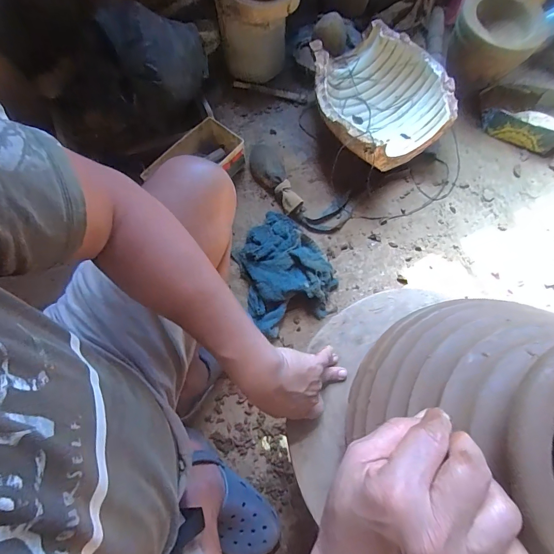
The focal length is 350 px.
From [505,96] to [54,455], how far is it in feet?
4.081

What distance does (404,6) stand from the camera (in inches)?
39.39

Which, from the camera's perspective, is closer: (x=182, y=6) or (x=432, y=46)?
(x=182, y=6)

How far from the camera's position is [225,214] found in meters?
0.464

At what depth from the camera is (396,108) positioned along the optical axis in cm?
93.8

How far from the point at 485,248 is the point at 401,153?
0.316 meters

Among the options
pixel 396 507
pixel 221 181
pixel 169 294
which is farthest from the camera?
pixel 221 181

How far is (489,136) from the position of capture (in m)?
0.972

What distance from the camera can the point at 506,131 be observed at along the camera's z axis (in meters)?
0.939

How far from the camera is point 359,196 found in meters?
0.899

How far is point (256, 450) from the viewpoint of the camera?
0.722 metres

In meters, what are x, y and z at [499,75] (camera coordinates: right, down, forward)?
(0.600, -0.542, 0.934)

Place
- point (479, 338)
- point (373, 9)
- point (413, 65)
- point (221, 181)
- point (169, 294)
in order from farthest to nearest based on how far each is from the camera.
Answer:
1. point (373, 9)
2. point (413, 65)
3. point (221, 181)
4. point (169, 294)
5. point (479, 338)

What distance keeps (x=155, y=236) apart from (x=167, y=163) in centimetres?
17.9

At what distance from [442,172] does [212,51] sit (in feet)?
2.257

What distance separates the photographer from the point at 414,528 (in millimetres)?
186

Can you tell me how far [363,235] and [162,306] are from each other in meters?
0.635

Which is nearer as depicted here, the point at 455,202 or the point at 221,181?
the point at 221,181

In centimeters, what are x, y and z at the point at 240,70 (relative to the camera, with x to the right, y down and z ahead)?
(-10.1, -56.5, 94.7)

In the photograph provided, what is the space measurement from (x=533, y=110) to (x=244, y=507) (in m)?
1.219

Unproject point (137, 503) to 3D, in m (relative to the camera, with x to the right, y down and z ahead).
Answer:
(-0.120, 0.194, 0.297)

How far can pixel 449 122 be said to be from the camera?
32.90 inches

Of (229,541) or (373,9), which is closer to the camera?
(229,541)
